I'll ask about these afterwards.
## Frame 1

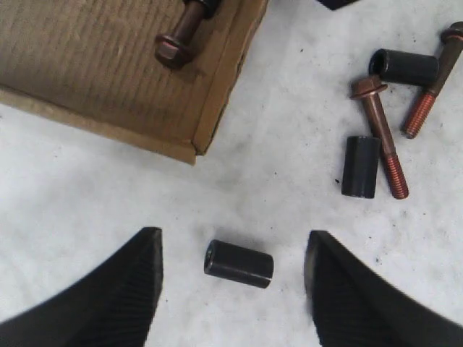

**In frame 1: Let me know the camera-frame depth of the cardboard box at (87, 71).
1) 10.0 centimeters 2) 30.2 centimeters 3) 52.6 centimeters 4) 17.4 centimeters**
4)

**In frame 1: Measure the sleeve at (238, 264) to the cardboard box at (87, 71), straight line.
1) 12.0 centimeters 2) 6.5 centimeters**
1)

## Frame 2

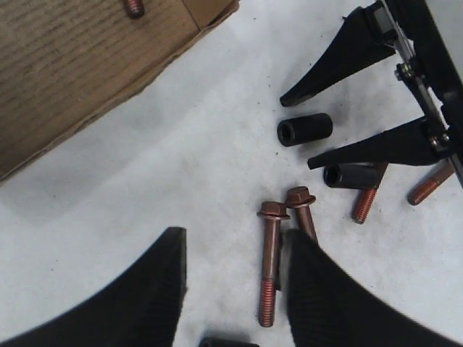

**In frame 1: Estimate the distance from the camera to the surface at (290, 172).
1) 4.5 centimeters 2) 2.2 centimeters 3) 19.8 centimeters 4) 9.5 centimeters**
3)

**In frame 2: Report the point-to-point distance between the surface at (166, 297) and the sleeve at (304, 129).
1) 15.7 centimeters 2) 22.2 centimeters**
1)

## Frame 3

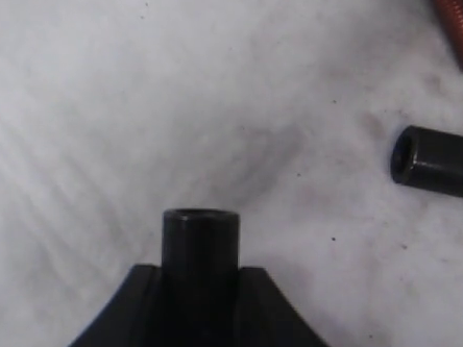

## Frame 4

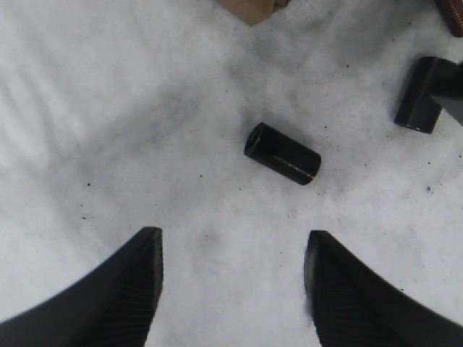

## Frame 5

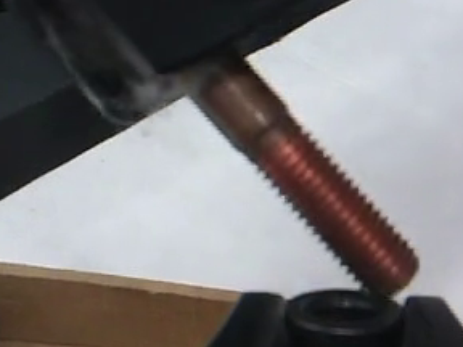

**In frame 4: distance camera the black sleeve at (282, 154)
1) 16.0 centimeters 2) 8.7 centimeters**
1)

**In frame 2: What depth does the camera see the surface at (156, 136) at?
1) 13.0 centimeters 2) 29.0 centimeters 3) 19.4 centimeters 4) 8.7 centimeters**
3)

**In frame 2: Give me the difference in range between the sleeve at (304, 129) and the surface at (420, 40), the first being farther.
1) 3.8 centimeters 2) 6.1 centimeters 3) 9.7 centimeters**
2)

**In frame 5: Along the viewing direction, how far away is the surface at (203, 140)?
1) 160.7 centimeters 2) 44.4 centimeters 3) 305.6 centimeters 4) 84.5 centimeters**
2)

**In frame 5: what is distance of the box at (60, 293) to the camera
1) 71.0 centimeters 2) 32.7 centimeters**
2)

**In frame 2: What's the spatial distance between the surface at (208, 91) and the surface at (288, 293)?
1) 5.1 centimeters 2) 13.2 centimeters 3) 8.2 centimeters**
2)

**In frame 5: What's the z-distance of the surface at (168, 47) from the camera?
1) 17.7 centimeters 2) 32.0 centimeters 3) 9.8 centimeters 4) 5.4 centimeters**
3)

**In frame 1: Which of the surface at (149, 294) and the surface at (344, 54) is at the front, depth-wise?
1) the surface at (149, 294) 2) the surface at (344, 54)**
1)

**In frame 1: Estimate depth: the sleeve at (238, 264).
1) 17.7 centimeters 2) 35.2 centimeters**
1)

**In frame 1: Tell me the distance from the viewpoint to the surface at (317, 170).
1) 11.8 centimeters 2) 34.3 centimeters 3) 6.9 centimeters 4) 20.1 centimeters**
4)

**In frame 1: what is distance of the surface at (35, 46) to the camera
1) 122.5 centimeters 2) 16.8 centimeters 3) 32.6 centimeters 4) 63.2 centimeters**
2)

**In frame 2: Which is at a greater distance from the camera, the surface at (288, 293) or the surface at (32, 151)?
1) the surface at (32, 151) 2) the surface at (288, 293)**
1)

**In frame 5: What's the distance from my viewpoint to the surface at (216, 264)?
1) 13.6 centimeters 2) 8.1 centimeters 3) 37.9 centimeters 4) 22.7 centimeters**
3)

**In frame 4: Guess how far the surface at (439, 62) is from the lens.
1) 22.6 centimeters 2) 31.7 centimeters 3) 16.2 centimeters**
3)

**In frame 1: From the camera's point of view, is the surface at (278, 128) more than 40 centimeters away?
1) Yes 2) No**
2)

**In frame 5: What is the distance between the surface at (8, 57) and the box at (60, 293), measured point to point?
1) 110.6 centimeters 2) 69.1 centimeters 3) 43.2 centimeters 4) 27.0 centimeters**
2)

